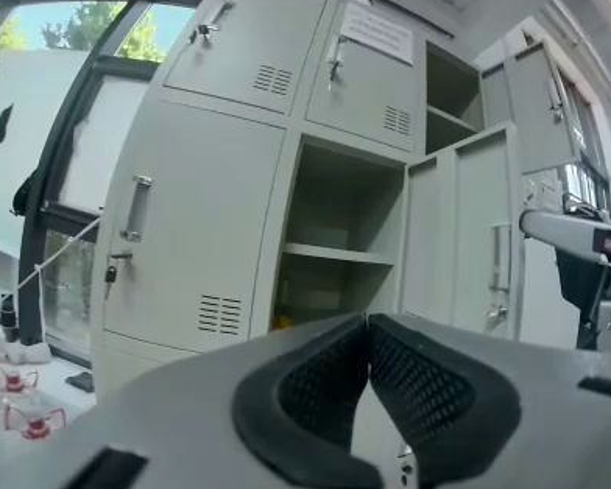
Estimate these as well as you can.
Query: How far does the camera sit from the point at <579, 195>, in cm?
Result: 174.3 centimetres
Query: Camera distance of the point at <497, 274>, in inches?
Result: 10.0 inches
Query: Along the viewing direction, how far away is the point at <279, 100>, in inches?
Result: 16.5 inches
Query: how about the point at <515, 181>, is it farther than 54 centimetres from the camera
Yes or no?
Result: No
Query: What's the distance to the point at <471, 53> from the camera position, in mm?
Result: 1032 millimetres
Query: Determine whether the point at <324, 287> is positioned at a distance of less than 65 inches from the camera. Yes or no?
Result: Yes
